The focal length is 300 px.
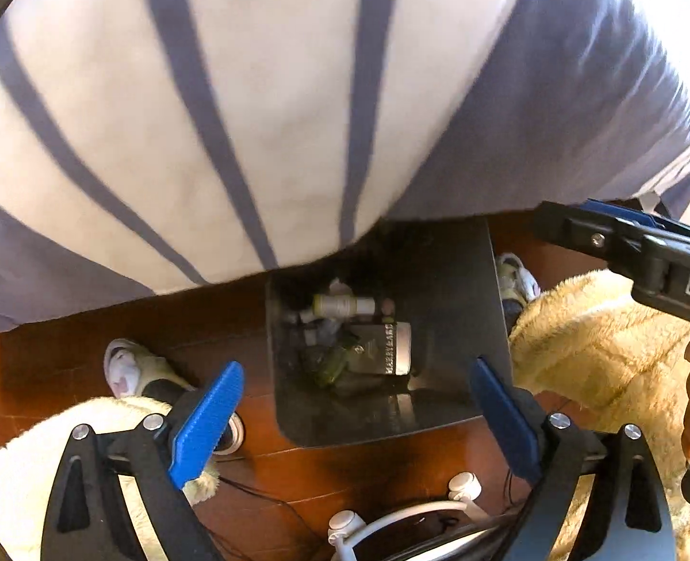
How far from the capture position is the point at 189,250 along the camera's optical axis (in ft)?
0.486

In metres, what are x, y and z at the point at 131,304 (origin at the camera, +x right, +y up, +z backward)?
(-0.339, -0.038, -0.379)

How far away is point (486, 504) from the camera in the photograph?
0.375m

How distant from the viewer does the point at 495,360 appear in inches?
8.59

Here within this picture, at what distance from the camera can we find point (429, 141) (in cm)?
12.0

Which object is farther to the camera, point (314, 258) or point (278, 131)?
point (314, 258)

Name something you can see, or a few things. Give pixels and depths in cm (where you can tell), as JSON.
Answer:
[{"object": "trash", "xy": [353, 339], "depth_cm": 39.6}, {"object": "black bin", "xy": [454, 306]}]

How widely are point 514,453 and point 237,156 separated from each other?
133mm

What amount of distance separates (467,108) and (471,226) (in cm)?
17.4

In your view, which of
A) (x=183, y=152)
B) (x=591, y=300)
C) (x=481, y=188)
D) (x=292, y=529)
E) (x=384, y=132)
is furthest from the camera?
(x=292, y=529)

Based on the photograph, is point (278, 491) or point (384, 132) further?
point (278, 491)

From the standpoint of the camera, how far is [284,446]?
376mm

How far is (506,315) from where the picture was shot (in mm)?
393

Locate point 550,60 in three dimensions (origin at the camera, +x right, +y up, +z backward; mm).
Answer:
(79, 87, -69)

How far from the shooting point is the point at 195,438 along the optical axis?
0.068 m

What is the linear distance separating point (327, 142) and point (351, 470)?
434mm

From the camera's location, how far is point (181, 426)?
67 millimetres
